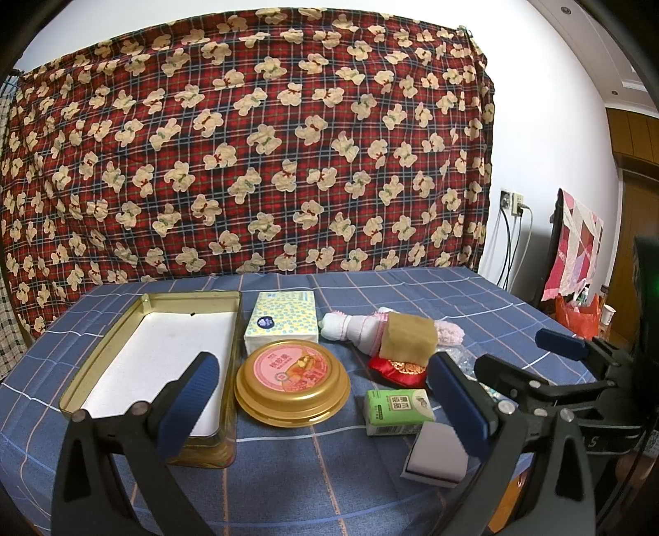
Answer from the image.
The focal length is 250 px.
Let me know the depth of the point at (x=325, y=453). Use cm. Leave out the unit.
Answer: 19.5
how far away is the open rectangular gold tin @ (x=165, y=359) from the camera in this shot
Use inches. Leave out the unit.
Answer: 11.2
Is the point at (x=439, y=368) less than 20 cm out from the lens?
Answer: Yes
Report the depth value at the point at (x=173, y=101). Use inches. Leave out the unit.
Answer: 15.7
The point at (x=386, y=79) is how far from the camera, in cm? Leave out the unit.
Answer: 47.3
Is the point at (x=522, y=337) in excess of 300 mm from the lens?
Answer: Yes
